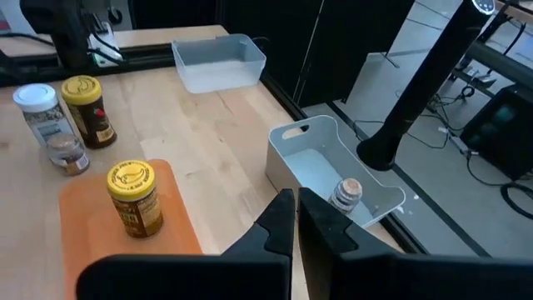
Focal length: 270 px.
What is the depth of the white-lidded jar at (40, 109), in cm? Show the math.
True span ≈ 7.1 cm
Endpoints: (29, 84), (52, 134)
Span in the image = √((52 - 29)² + (134 - 84)²) = 55 px
Depth = focal length × true span / span in the image = 270 × 7.1 / 55 = 34.9 cm
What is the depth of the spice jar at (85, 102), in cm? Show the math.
True span ≈ 11.4 cm
Endpoints: (76, 75), (100, 147)
Span in the image = √((100 - 76)² + (147 - 75)²) = 76 px
Depth = focal length × true span / span in the image = 270 × 11.4 / 76 = 40.5 cm
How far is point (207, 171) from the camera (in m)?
0.451
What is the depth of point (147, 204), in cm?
30.6
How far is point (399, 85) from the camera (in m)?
2.563
